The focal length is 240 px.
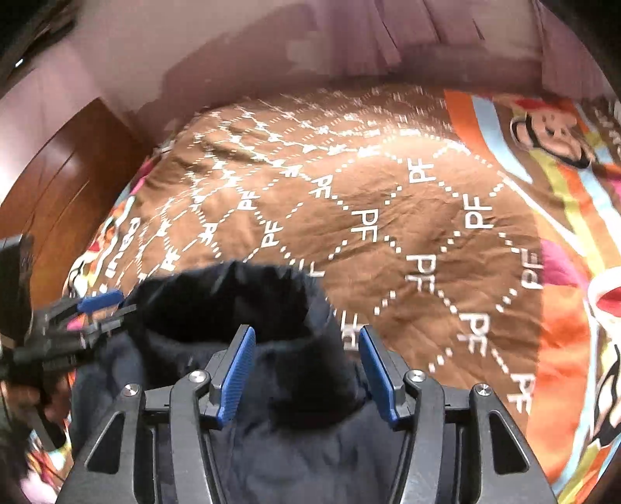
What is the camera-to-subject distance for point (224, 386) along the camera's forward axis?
73mm

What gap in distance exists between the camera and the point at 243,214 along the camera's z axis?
289 mm

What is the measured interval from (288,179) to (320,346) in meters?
0.21

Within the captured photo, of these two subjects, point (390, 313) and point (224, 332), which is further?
point (224, 332)

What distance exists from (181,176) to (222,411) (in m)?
0.58

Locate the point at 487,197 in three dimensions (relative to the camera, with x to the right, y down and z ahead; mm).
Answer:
(159, -63, 156)

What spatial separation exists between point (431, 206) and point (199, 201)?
0.33 m

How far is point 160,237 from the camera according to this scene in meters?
0.33

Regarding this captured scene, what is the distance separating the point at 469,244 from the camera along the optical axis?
15.9 centimetres

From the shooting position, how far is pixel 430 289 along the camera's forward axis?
0.559 feet

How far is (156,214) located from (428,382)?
0.49m

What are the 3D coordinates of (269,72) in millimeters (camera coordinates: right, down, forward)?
(-128, -689, 608)

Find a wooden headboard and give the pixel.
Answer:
[58,186]

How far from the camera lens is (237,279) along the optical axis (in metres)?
0.21

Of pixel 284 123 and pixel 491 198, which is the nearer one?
pixel 491 198

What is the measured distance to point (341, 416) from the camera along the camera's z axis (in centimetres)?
15.6

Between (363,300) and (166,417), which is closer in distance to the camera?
(166,417)

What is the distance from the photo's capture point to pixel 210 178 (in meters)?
0.41
